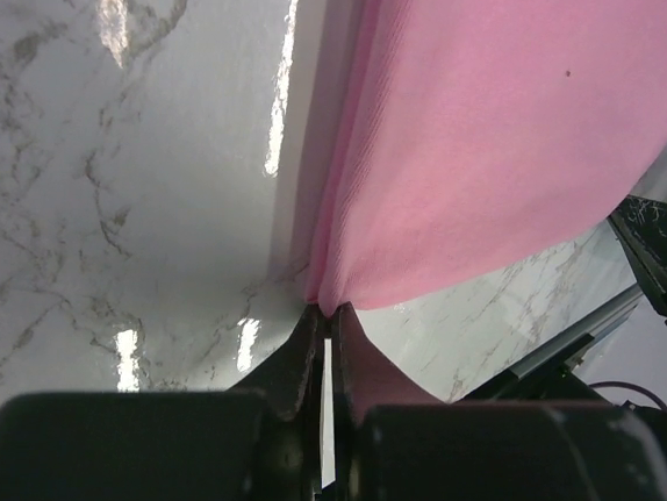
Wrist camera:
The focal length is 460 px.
Prompt: Depth estimate for the spot at (54, 303), please. Use millimeters. A rough figure will do.
Response: About 91 millimetres

Prompt: What is the depth value of the spot at (522, 376)? Use millimeters. A rough figure will do.
Response: About 424 millimetres

Prompt: Give me the depth of the spot at (434, 500). Use millimeters. A rough figure will do.
Response: About 31 millimetres

Prompt: Which is farther out, the spot at (602, 170) or the spot at (626, 4)?
Response: The spot at (602, 170)

Prompt: Say the depth of the spot at (557, 93). Use millimeters. A rough figure will do.
Response: About 151 millimetres

Prompt: Please give distance of the spot at (626, 4) from the spot at (602, 170). Use millimeters. A rough figure will do.
Response: About 94 millimetres

Prompt: How far apart are the spot at (434, 500) and the spot at (557, 93) in real space, point to point? Use millimeters. A rough figure will do.
Response: About 155 millimetres

